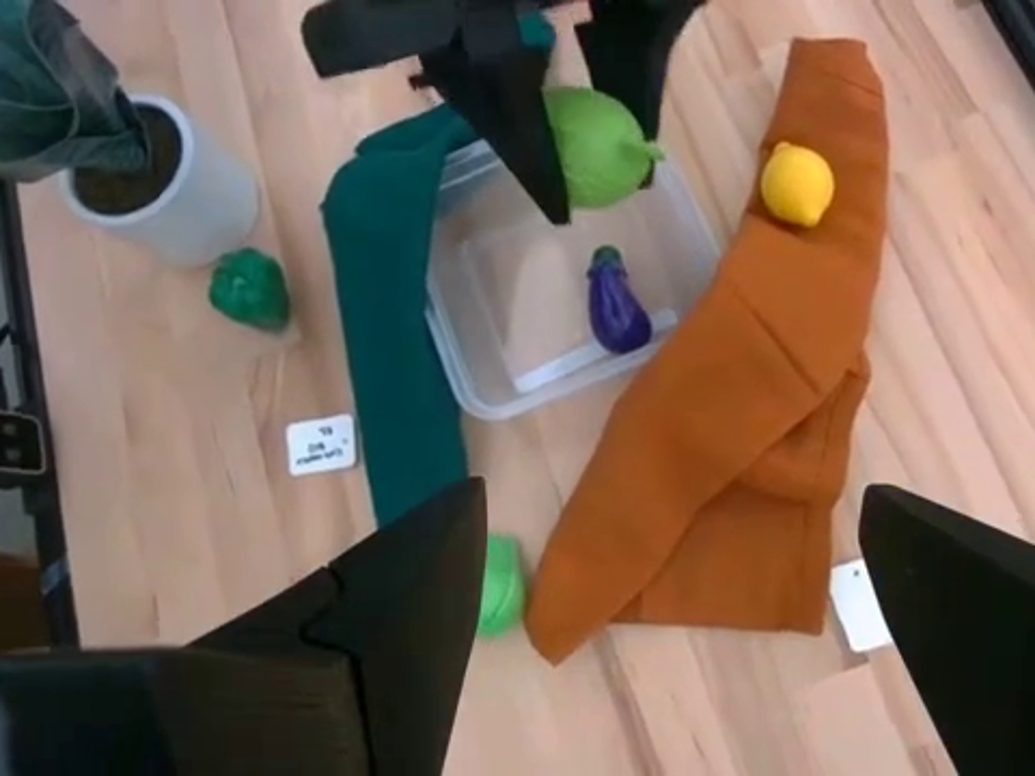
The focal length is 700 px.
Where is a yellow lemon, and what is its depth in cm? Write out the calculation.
Position in the image: (796, 182)
Edges: (785, 220), (809, 150)
Span in pixels = sqrt((809 - 785)^2 + (220 - 150)^2) = 74 px
True span ≈ 4.7 cm
Depth = focal length * true span / span in pixels = 700 * 4.7 / 74 = 44.5 cm
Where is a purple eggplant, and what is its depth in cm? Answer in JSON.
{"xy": [615, 302], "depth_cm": 43.3}
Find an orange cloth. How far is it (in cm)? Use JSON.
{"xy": [749, 389], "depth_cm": 38.8}
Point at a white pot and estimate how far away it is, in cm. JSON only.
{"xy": [145, 173], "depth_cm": 45.1}
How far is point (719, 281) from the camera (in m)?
0.382
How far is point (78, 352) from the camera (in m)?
0.508
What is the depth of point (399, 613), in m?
0.069
